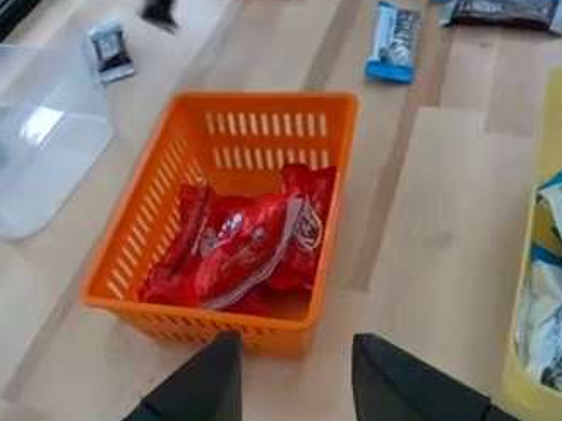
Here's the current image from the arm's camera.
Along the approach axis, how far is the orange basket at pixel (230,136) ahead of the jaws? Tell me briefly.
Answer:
Around 25.6 cm forward.
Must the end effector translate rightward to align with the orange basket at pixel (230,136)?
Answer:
nope
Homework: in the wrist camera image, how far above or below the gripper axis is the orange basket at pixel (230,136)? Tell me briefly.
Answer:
1.0 cm up in the tool frame.
